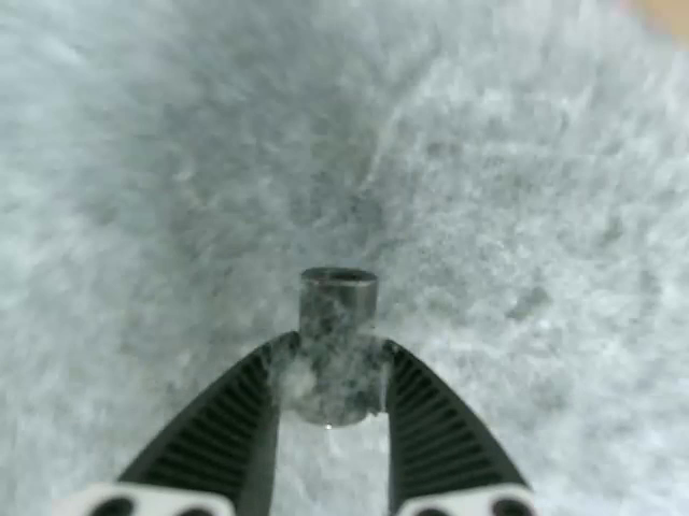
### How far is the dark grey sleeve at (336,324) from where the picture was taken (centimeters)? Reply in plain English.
The dark grey sleeve at (336,324) sits 10.9 centimeters from the camera.

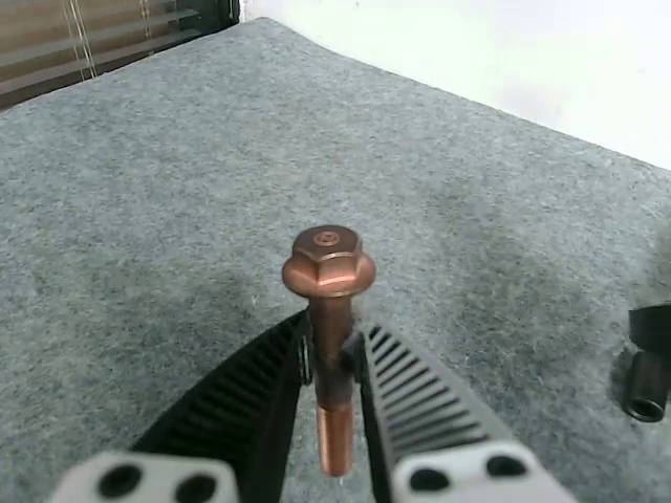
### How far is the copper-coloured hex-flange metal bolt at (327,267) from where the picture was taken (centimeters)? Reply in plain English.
The copper-coloured hex-flange metal bolt at (327,267) sits 10.6 centimeters from the camera.

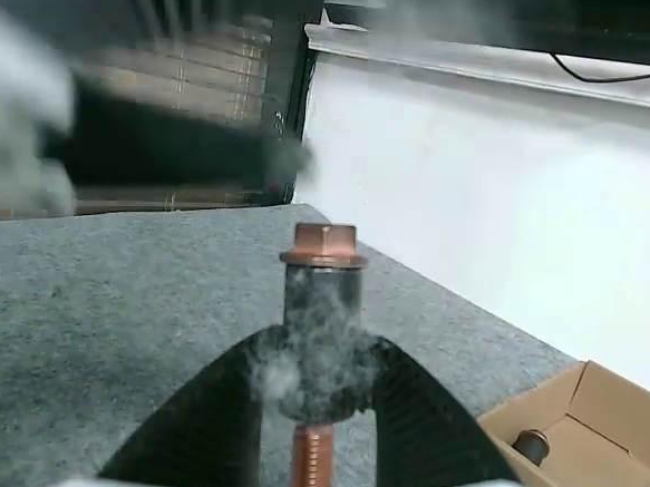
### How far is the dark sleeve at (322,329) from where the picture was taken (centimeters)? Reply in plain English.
The dark sleeve at (322,329) sits 11.0 centimeters from the camera.

